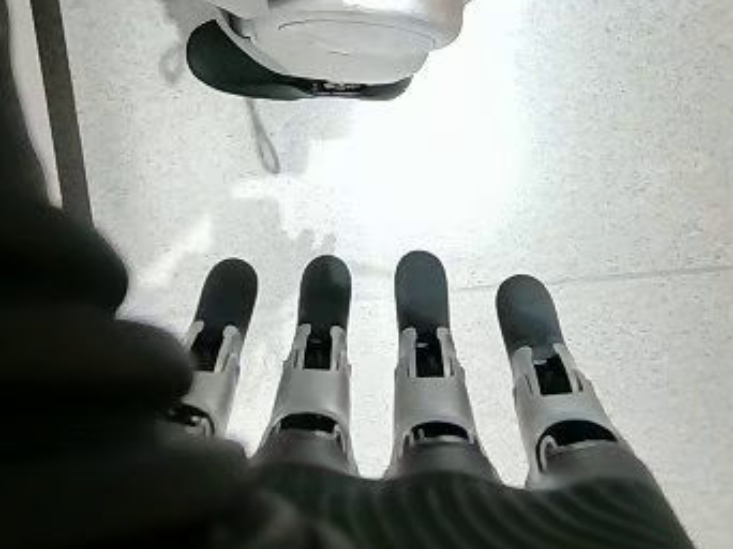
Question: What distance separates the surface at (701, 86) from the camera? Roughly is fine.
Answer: 53 centimetres

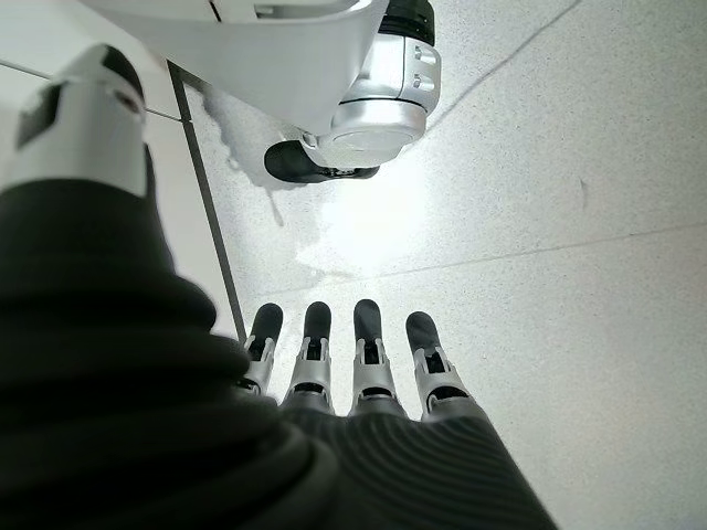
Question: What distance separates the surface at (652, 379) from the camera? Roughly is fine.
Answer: 64 centimetres

